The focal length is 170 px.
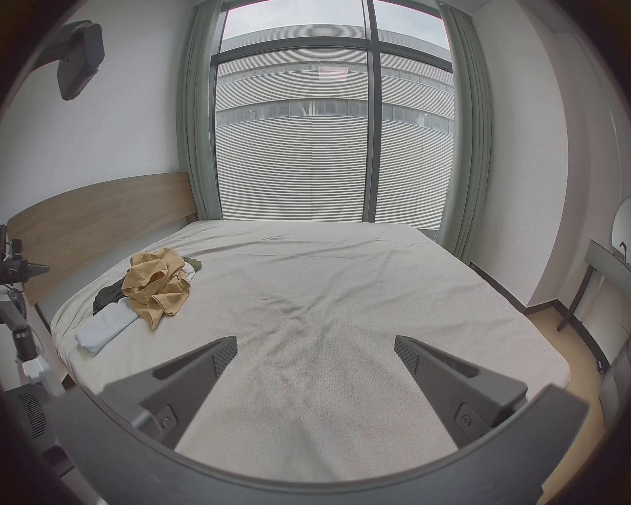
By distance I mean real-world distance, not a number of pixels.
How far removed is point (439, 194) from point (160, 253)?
200.3cm

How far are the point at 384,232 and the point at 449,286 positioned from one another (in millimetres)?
657

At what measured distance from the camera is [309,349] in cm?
34.5

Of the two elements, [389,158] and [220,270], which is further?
[389,158]

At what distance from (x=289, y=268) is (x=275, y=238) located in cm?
36.7

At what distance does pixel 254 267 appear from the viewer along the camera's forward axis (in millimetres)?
677

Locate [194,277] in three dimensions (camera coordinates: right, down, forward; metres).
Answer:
(-0.486, 0.099, 0.595)

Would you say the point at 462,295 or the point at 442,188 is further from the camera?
the point at 442,188

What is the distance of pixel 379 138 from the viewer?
113.5cm

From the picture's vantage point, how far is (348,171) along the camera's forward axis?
1382 millimetres

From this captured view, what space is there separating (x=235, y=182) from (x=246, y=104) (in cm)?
72.9

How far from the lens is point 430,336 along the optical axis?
0.350 meters

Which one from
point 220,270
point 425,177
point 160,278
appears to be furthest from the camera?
point 425,177

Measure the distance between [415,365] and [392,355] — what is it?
0.320 m

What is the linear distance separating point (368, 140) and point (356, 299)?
133.4cm

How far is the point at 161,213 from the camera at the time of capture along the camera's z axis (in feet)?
3.295

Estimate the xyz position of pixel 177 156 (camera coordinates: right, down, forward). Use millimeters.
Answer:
(-1263, -882, 1161)

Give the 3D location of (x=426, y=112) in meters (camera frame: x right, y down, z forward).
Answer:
(0.961, -1.212, 1.036)

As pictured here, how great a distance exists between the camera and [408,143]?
116.3cm

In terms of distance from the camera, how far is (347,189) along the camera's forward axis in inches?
56.89

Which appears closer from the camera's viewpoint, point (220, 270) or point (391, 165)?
point (220, 270)

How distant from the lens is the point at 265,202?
1488 mm

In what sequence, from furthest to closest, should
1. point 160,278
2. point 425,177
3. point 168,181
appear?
point 425,177 > point 168,181 > point 160,278
